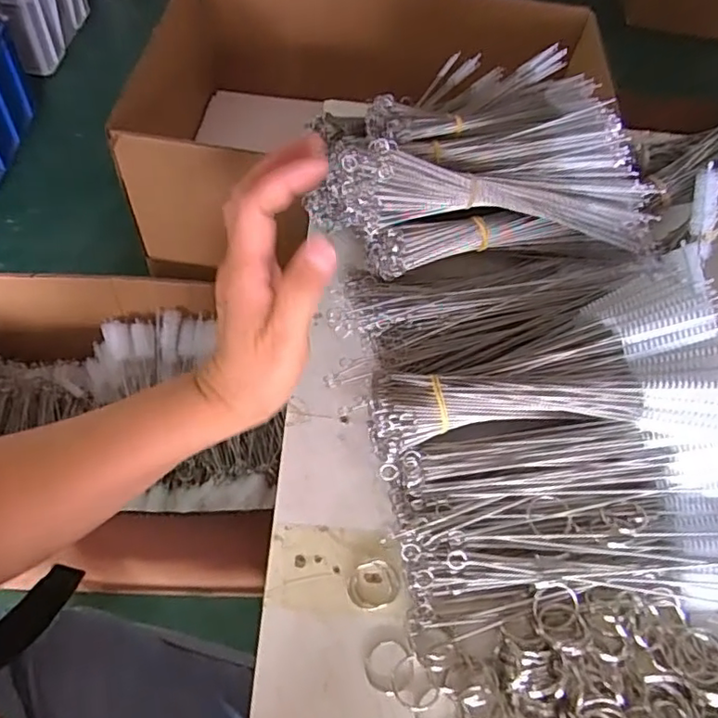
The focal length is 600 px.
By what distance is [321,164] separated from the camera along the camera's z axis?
0.292 metres

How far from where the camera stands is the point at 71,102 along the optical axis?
1692 mm

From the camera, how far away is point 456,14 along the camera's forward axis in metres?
0.896

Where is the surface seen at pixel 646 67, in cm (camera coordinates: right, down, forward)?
(90.1, -91.6, 187.9)

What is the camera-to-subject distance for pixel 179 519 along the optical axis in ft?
2.079

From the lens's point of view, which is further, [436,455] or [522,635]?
[436,455]

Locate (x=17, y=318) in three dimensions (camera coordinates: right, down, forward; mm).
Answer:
(-476, -56, 833)

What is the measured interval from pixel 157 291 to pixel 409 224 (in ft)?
1.594

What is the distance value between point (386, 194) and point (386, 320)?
0.086 metres

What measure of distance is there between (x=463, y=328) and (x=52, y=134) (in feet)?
5.253

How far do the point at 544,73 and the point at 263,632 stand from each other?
49.6 centimetres

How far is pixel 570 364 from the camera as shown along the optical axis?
1.146 ft

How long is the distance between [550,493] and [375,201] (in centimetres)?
21.5

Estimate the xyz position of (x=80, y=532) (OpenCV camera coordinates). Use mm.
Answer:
(-155, 96, 333)

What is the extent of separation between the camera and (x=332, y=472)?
14.49 inches

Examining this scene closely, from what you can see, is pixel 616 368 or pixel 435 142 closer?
pixel 616 368

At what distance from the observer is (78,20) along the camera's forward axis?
194.0 cm

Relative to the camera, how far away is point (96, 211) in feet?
4.683

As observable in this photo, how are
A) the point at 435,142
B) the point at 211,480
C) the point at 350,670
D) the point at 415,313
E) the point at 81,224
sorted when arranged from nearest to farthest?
1. the point at 350,670
2. the point at 415,313
3. the point at 435,142
4. the point at 211,480
5. the point at 81,224

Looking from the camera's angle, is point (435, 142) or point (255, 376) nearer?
point (255, 376)

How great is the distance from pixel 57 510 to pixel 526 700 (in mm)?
257

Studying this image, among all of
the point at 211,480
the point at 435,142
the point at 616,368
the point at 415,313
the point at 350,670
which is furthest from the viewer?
the point at 211,480

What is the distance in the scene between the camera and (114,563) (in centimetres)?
76.5
